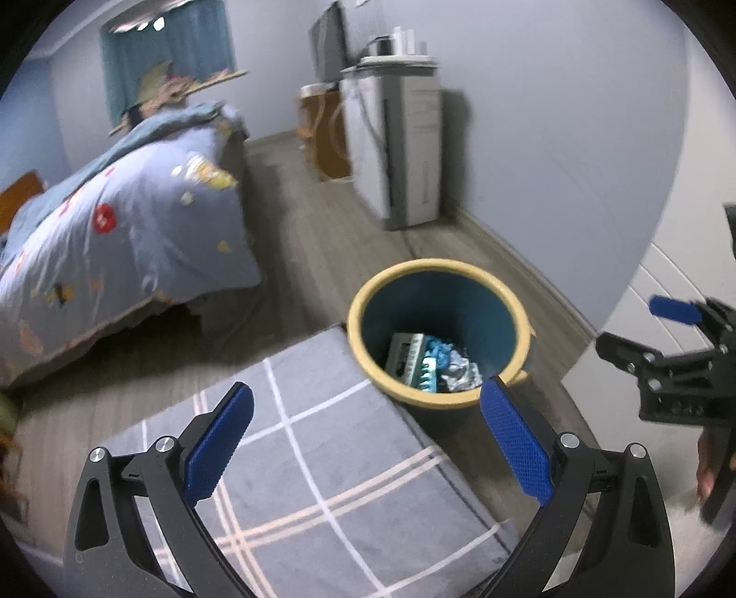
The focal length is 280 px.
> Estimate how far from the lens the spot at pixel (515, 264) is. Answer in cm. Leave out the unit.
79.1
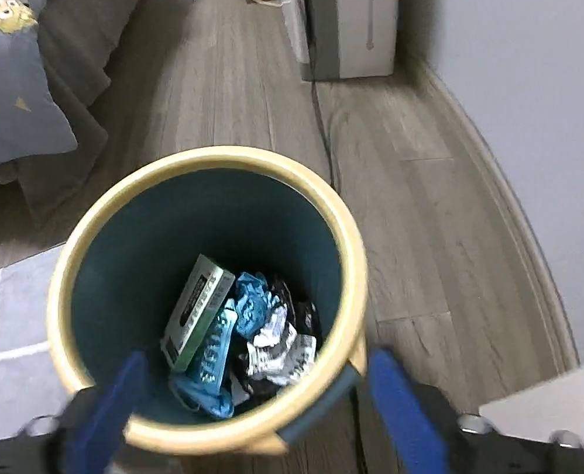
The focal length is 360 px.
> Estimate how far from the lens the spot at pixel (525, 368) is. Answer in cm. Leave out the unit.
43.6
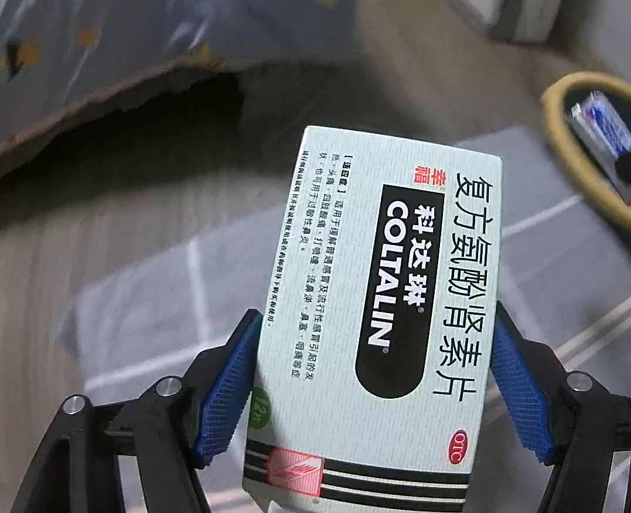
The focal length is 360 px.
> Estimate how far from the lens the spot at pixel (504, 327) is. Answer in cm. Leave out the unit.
9.2
